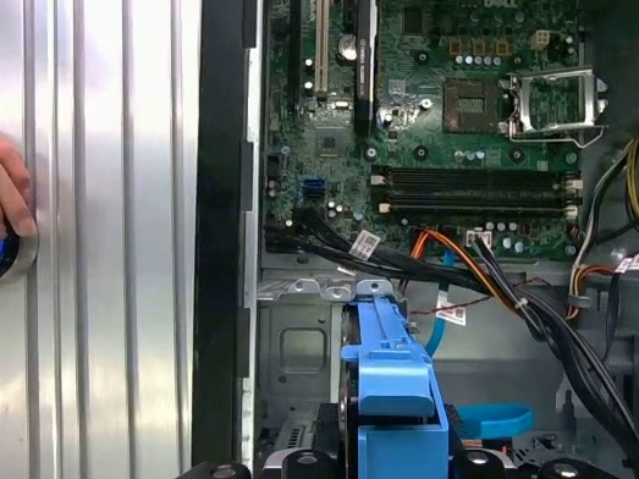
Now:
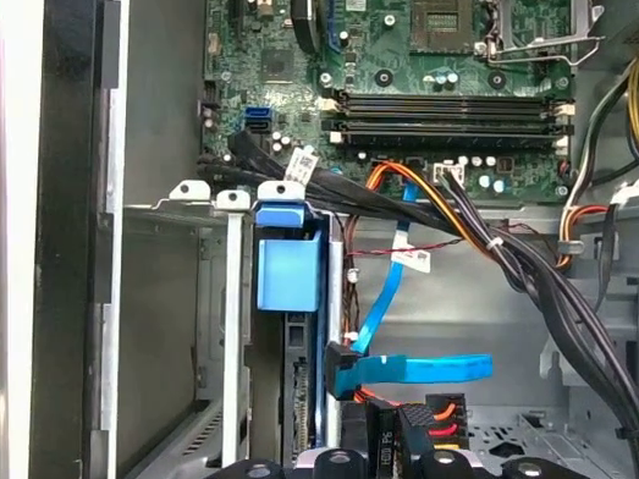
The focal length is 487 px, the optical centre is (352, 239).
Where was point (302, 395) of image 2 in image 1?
hidden
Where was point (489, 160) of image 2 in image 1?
[511, 226]
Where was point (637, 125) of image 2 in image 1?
[634, 197]
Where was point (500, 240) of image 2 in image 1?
[525, 300]
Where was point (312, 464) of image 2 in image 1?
out of view
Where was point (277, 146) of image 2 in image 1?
[332, 212]
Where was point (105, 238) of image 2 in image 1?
[244, 327]
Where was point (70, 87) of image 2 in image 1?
[219, 213]
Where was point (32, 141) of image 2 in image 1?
[109, 202]
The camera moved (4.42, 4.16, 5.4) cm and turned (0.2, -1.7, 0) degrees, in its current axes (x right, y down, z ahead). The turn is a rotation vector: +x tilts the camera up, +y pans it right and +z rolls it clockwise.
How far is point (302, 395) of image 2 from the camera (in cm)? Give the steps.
Match in image 1: hidden, so can't triangulate
Depth by eye ≈ 18.5 cm
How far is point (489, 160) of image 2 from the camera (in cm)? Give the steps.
Match in image 1: (511, 226)
Lens distortion: small
Corrected for the turn = (511, 226) rotated by (-0.2, 1.7, 0) degrees = (527, 228)
Disparity in y = 228 − 160 = 68 px
Pixels from centre = 228 − 239 = -11 px
Depth = (focal length × move down − pixels from centre × move ahead) / disparity = (487 × 4.16 − (-11) × 5.4) / 68 = (2025.92 − (-59.4)) / 68 = 2085.32 / 68 = 30.7 cm
